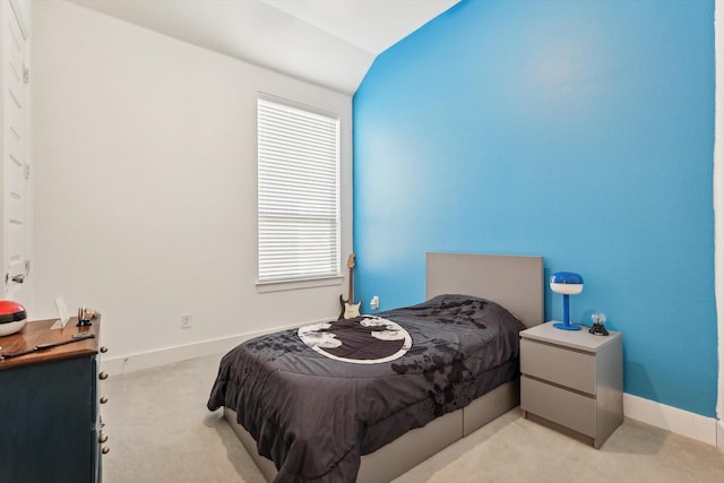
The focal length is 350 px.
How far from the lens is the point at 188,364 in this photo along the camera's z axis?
308 cm

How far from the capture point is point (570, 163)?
241 cm

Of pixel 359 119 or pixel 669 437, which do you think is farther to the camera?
pixel 359 119

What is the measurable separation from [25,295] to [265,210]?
1982 millimetres

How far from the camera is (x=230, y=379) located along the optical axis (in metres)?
2.07

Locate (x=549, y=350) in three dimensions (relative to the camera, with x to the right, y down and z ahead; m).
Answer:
(1.08, 0.62, 2.01)

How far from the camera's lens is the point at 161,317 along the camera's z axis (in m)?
3.10

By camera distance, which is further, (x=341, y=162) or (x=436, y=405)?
(x=341, y=162)

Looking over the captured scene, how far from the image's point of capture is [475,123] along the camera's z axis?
302 cm

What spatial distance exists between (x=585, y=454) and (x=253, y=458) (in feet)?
5.52

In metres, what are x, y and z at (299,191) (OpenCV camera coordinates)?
(-0.72, -0.57, 4.00)

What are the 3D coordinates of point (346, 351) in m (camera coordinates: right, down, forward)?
(-0.08, 0.61, 1.94)

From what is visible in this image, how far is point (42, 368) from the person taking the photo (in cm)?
107

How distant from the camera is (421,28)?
3455 mm

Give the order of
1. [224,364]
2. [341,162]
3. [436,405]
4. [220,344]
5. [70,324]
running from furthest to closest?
1. [341,162]
2. [220,344]
3. [224,364]
4. [436,405]
5. [70,324]

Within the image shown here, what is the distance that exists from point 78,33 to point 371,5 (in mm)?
2391

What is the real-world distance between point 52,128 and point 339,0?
2.54 m

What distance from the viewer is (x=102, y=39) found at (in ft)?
9.20

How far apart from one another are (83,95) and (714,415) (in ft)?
15.2

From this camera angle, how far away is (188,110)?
3221mm

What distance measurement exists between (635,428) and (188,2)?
4.44m

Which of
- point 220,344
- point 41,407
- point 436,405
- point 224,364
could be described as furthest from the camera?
point 220,344

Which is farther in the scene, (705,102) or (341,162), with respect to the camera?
(341,162)
